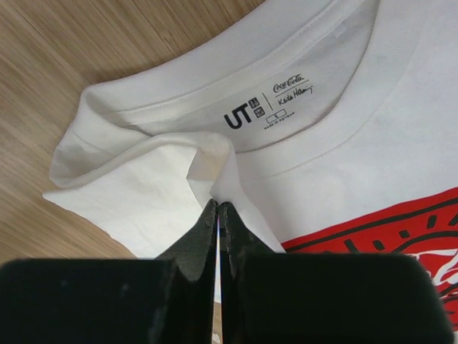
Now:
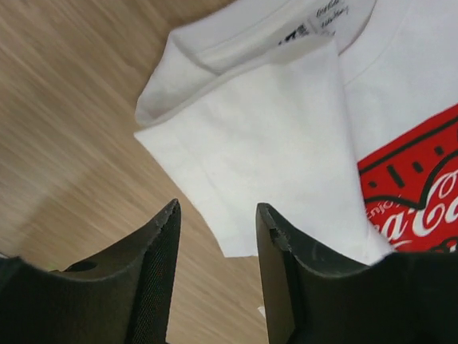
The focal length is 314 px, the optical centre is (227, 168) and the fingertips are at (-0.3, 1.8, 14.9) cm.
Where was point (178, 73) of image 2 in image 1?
[96, 132]
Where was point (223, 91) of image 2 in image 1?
[150, 159]
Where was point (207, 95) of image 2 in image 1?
[129, 163]
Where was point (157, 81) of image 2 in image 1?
[72, 139]
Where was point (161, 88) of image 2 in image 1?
[78, 146]
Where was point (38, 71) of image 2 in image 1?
out of view
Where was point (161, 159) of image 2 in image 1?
[85, 215]
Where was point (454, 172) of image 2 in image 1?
[417, 254]
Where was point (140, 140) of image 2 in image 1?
[53, 201]
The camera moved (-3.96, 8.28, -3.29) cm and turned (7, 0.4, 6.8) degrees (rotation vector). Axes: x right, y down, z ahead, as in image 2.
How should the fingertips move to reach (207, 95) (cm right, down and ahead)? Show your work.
In image 1: (129, 163)
Lens distortion: small
Without the rotation = (129, 163) rotated by (-7, -0.4, -6.8) degrees = (128, 213)
Parallax in y = 213 - 95 = 118 px
Pixels from centre = 213 - 168 = 45 px
Depth = (focal length * move down - pixels from centre * move ahead) / parallax = (314 * 8.28 - 45 * (-3.29)) / 118 = (2599.92 - (-148.05)) / 118 = 2747.97 / 118 = 23.3 cm
Right of the camera = (x - centre x) * depth / focal length = (207 - 227) * 23.3 / 314 = -1.5 cm
Down from the camera = (y - centre y) * depth / focal length = (95 - 168) * 23.3 / 314 = -5.4 cm
From the fingertips = (right, down, depth) - fingertips = (-1.5, -5.4, 23.3) - (-0.3, 1.8, 14.9) = (-1.2, -7.2, 8.4) cm
Would the fingertips close on that exact spot? no
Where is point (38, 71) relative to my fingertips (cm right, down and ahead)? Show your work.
In image 1: out of view, so can't triangulate
Depth by eye ~ 21.8 cm
Right of the camera ~ -13.3 cm
Down from the camera ~ -6.8 cm
From the fingertips = (right, down, depth) - fingertips = (-13.3, -6.8, 21.8) - (-0.3, 1.8, 14.9) = (-13.0, -8.6, 6.9) cm
Would the fingertips close on that exact spot? no
